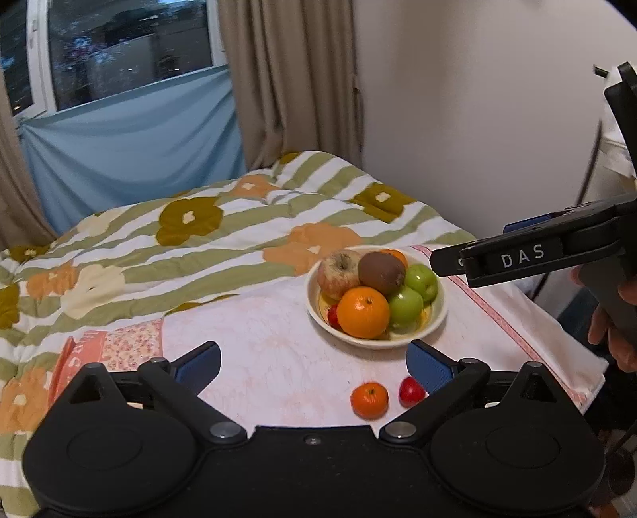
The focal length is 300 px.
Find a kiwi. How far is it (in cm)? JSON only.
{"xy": [382, 273], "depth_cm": 33.7}
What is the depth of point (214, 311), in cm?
42.6
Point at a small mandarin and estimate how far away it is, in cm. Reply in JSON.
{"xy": [369, 399], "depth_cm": 27.8}
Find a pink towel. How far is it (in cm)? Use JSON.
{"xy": [259, 339], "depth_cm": 37.9}
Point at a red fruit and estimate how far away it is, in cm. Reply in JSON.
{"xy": [411, 392], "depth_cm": 28.5}
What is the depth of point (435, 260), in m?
0.208
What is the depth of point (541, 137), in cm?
61.7
